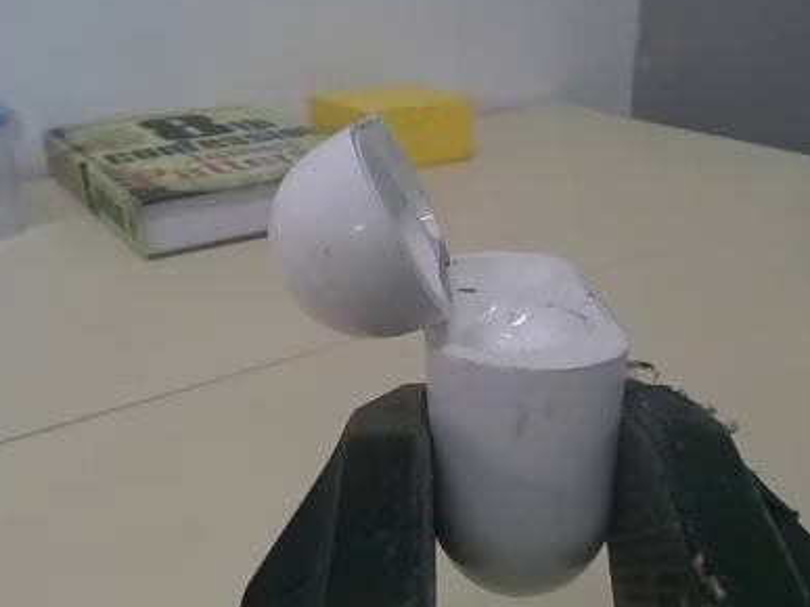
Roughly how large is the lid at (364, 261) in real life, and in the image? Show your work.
Real span ≈ 2.0 cm
Opposite edges: (317, 145), (394, 335)
Span in the image = √((394 − 317)² + (335 − 145)²) = 205 px
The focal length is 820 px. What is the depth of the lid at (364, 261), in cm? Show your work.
Depth = focal length × real span / span in the image = 820 × 2.0 / 205 = 8.0 cm
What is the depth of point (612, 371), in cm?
7.8
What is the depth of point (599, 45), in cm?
90.5
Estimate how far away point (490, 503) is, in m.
0.080
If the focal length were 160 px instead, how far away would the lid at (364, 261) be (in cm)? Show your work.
Depth = focal length × real span / span in the image = 160 × 2.0 / 205 = 1.6 cm
